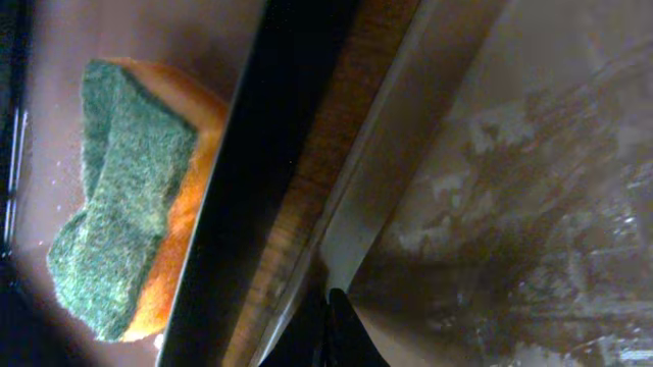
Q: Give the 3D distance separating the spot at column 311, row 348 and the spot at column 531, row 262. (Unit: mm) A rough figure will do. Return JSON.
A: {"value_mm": 62}
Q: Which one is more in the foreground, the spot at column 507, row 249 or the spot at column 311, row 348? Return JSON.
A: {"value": "spot at column 311, row 348"}
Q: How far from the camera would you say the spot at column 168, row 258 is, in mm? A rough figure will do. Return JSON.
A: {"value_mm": 122}
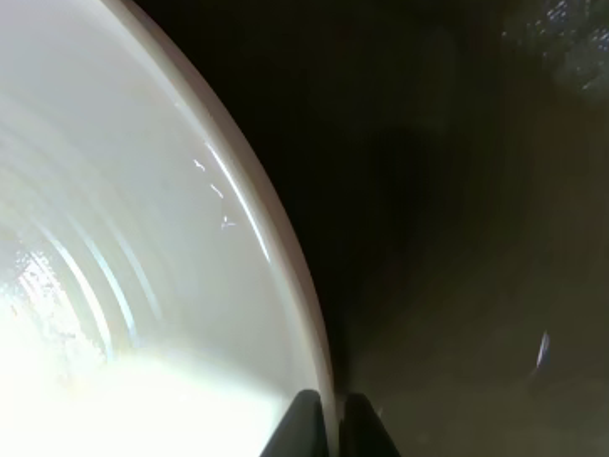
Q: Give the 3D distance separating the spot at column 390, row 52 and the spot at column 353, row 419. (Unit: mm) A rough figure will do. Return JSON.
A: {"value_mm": 56}
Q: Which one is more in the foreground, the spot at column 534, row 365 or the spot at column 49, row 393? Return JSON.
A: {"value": "spot at column 534, row 365"}
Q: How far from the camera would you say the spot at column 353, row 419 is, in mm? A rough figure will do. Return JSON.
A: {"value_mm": 80}
